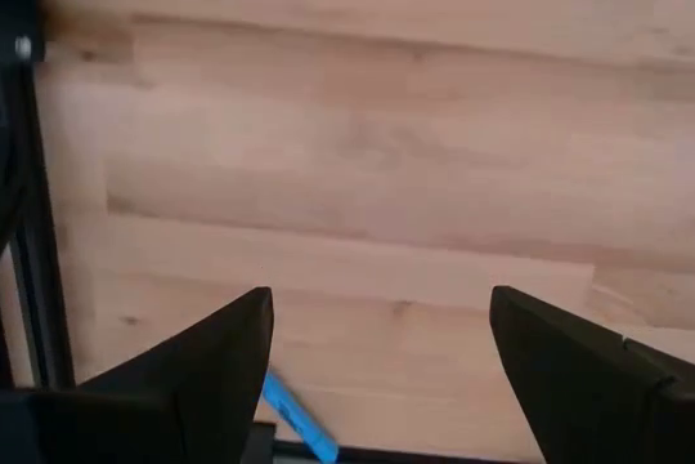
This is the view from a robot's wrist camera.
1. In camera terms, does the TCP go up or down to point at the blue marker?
The answer is down.
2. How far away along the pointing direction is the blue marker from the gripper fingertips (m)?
Approximately 0.195 m.
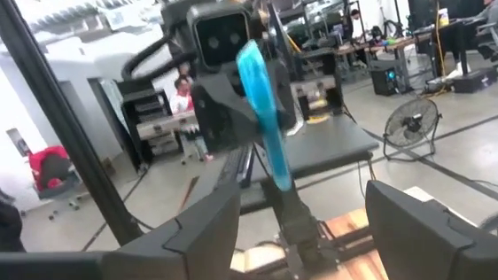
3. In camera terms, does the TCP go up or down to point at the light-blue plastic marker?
The answer is up.
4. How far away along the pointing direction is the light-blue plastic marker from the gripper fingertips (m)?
Approximately 0.068 m.
